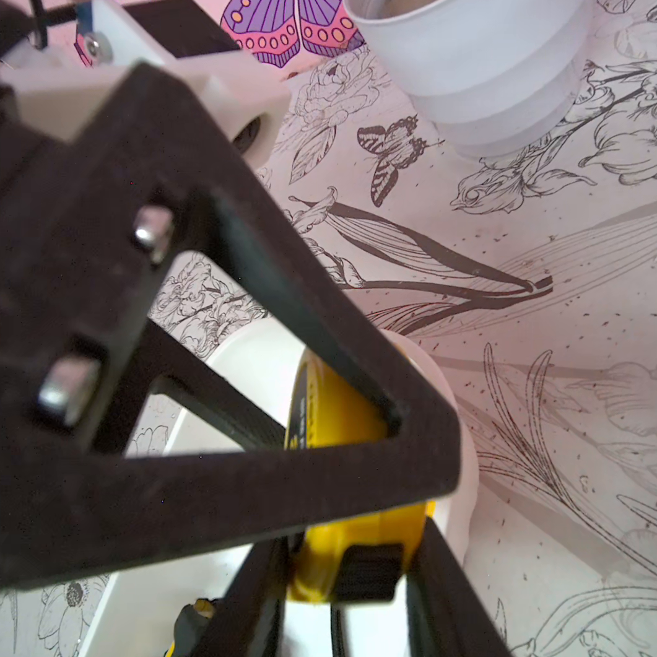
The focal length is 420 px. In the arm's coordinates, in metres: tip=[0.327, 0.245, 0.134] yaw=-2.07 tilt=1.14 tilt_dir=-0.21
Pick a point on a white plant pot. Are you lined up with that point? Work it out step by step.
White plant pot: pixel (478, 49)
Going straight down, the gripper lands at: (498, 575)
Gap right in the image ~ 0.053 m, ignoring height (the point only appears left of the landing spot because of the viewpoint)
Gap up in the image ~ 0.199 m
Image right, in the arm's axes = (cos(yaw), sin(yaw)) = (cos(-2.07), sin(-2.07)) = (-0.479, -0.878)
Image up, in the arm's axes = (-sin(yaw), cos(yaw)) = (0.878, -0.479)
Move = gap right * image right + gap up * image up = 0.053 * (-0.479, -0.878) + 0.199 * (0.878, -0.479) = (0.149, -0.142) m
New position = tip + move = (0.327, 0.245) + (0.149, -0.142) = (0.476, 0.103) m
Distance to move = sqrt(0.149**2 + (-0.142)**2) = 0.206 m
Lined up (within 0.02 m)? 0.206 >= 0.02, so no
